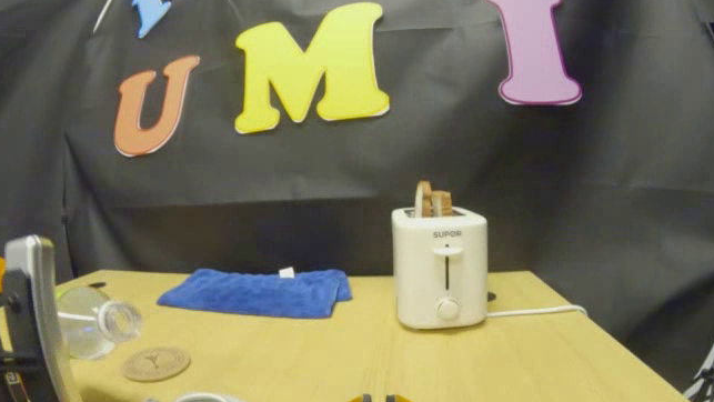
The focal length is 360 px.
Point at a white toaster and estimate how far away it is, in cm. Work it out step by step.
Location: (442, 243)
Edges: (393, 268), (486, 266)
Span in pixels = sqrt((486 - 393)^2 + (268 - 266)^2) = 93 px
Actual span ≈ 12.0 cm
Depth = focal length * actual span / span in pixels = 360 * 12.0 / 93 = 46.5 cm
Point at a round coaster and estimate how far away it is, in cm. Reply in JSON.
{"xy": [156, 363], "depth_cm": 33.2}
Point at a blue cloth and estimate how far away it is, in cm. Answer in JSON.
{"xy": [244, 293], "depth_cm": 58.4}
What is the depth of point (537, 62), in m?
0.508
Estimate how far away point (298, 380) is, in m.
0.336
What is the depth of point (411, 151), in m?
0.628
